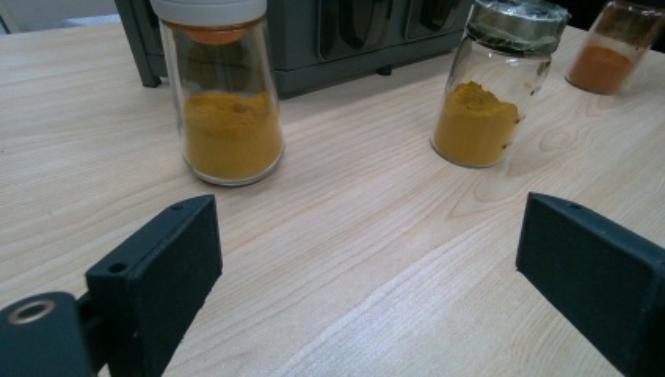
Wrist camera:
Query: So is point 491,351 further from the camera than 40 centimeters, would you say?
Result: no
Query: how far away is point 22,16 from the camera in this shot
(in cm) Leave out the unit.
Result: 131.9
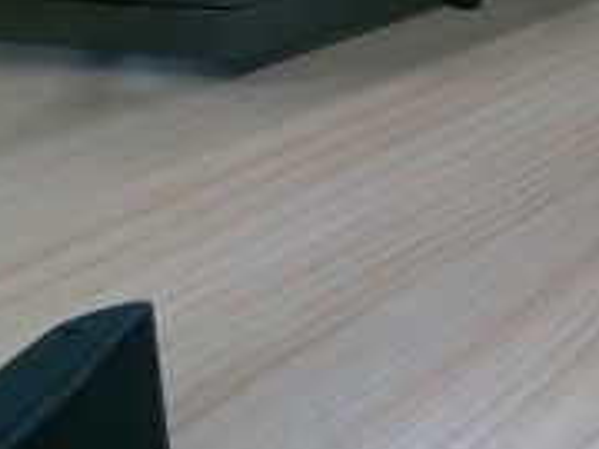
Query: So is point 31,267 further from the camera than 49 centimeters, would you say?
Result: no
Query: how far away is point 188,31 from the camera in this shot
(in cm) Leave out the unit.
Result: 26.7
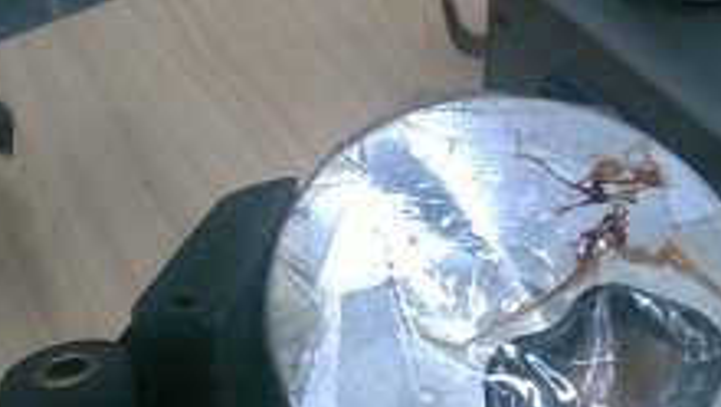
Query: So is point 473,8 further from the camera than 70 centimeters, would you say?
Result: no
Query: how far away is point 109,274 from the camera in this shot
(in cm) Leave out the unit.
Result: 34.3
